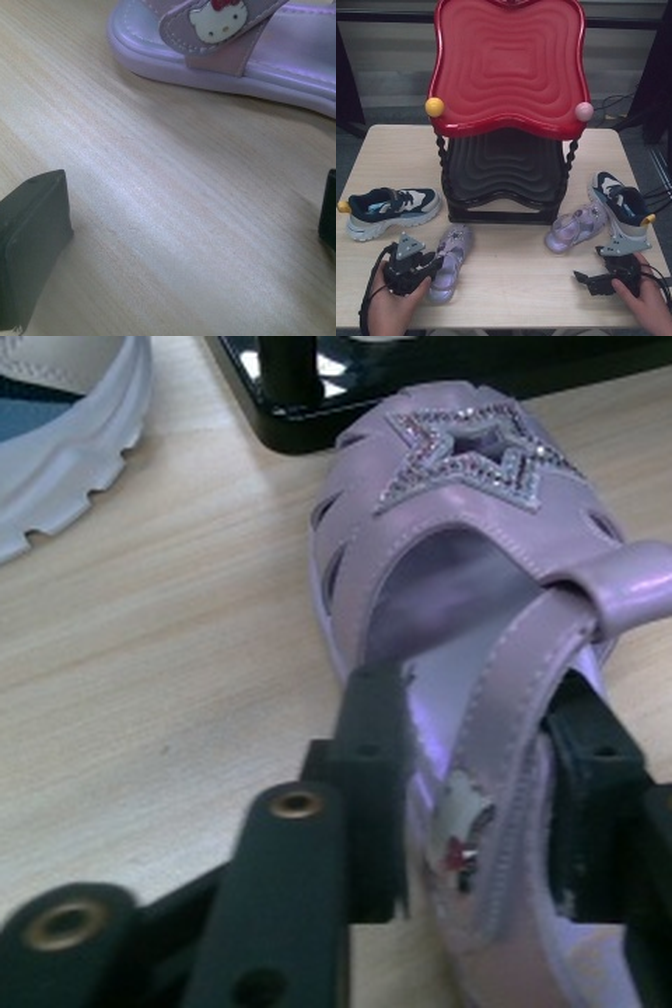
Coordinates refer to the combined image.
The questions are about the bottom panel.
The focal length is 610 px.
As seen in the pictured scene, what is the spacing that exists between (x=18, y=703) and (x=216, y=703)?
45mm

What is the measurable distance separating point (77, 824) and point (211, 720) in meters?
0.035

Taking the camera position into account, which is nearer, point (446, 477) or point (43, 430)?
point (446, 477)

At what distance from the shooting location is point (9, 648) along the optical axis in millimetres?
157

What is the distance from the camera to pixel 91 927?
2.31 inches

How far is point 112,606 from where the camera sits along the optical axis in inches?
6.42

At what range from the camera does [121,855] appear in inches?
5.24

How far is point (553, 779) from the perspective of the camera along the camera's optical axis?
0.078m

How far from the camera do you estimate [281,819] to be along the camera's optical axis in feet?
0.229

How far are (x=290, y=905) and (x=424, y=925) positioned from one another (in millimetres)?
78

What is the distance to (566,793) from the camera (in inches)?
2.91

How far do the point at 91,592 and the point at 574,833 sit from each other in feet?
0.449

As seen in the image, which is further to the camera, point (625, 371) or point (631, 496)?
point (625, 371)

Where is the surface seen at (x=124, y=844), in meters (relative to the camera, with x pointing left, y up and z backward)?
(0.044, -0.037, -0.134)

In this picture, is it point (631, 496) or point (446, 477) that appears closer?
point (446, 477)

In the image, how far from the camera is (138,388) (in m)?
0.179

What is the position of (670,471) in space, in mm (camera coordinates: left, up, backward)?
(-113, 68, -193)
